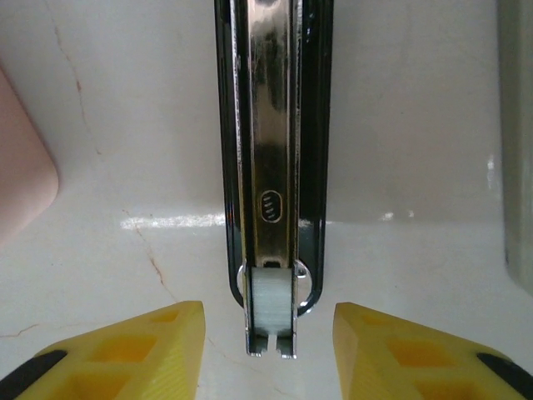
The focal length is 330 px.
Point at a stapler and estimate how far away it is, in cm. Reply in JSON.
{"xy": [272, 42], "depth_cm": 6.8}
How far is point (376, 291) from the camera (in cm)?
13.0
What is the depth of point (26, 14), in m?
0.103
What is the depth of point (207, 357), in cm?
15.6
